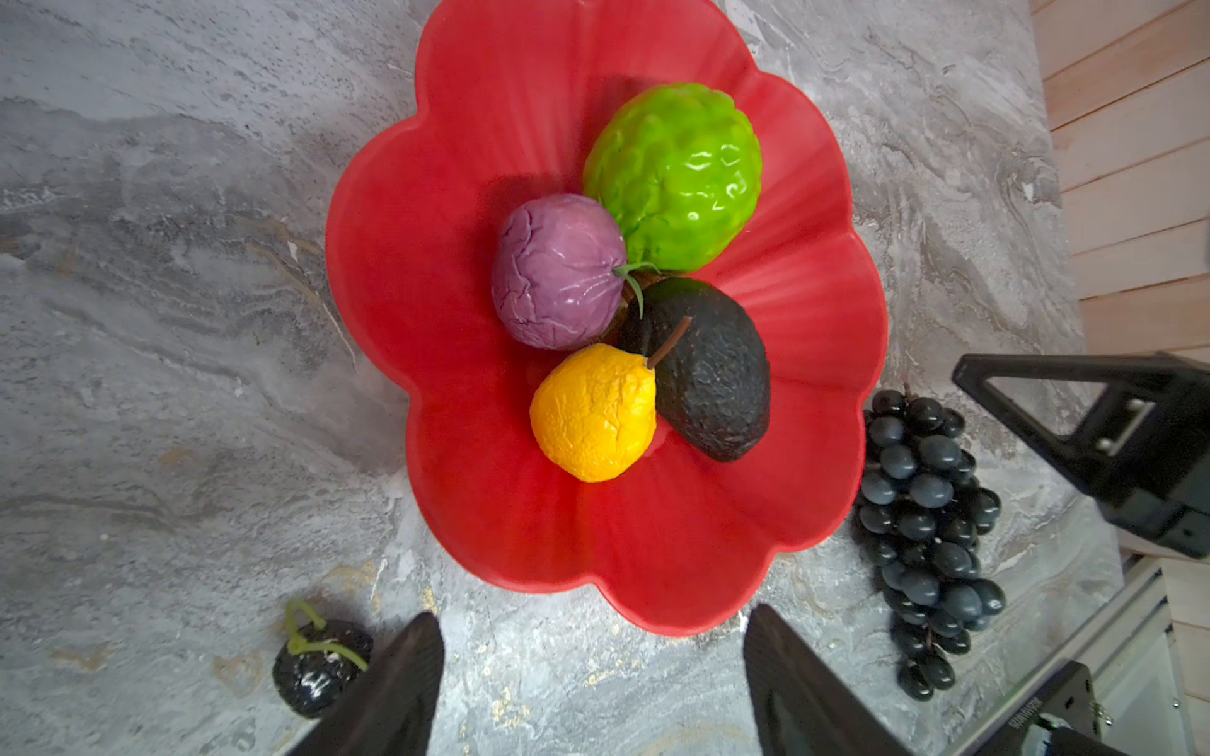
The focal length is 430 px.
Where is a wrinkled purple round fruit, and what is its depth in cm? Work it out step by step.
Position in the image: (556, 287)
Endpoints: (494, 265), (622, 277)
Span in pixels = sqrt((622 - 494)**2 + (277 - 265)**2) = 129 px
Physical span ~ 4.9 cm
Distance = focal length * physical span / span in pixels = 430 * 4.9 / 129 = 16.3 cm
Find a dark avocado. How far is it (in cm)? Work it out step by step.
Position in the image: (712, 376)
Endpoints: (655, 283), (753, 446)
Span in pixels = sqrt((753 - 655)**2 + (446 - 283)**2) = 190 px
Physical span ~ 8.4 cm
Distance = focal length * physical span / span in pixels = 430 * 8.4 / 190 = 19.0 cm
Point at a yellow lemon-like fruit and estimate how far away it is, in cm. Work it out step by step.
Position in the image: (594, 400)
Endpoints: (550, 460), (646, 364)
Span in pixels = sqrt((646 - 550)**2 + (460 - 364)**2) = 136 px
Physical span ~ 5.3 cm
Distance = focal length * physical span / span in pixels = 430 * 5.3 / 136 = 16.8 cm
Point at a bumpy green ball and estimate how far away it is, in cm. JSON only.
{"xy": [674, 161], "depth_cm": 16.1}
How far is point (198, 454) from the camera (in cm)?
15.1
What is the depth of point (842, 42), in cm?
31.2
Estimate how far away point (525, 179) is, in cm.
19.7
